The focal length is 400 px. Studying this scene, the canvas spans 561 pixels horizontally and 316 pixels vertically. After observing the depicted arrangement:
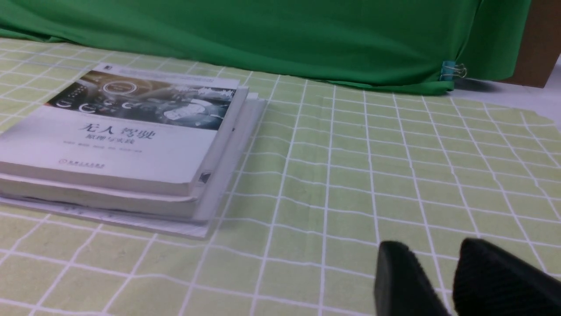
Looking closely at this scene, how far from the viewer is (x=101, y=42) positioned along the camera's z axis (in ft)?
2.204

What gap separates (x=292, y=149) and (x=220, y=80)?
0.142 m

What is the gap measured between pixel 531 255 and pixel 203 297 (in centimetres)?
27.4

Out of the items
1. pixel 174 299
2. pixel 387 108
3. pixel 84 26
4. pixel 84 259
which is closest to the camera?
pixel 174 299

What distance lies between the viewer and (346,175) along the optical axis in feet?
1.382

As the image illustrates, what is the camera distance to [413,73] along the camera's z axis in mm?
618

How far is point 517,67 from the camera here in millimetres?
664

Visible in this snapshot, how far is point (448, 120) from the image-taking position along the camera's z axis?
1.817 feet

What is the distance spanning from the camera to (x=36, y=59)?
61.2 centimetres

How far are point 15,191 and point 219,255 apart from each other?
0.186 meters

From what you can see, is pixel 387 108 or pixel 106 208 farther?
pixel 387 108

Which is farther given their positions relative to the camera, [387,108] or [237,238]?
[387,108]

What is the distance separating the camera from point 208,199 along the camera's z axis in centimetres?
36.0

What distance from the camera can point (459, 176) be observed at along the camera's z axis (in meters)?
0.435

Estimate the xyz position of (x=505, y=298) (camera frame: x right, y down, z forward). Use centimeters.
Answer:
(4.5, 2.8, 8.3)

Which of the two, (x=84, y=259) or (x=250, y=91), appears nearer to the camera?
(x=84, y=259)

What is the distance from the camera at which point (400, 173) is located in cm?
43.3

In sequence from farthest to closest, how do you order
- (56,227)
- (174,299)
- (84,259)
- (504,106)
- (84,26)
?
(84,26)
(504,106)
(56,227)
(84,259)
(174,299)

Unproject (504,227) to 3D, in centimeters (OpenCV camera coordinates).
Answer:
(19.8, 5.7, 36.8)

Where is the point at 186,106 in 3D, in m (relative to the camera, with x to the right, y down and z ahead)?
(-0.115, -0.065, 0.447)

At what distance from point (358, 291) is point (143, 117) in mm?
280

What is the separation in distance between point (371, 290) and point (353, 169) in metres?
0.164

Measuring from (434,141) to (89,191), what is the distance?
391 millimetres
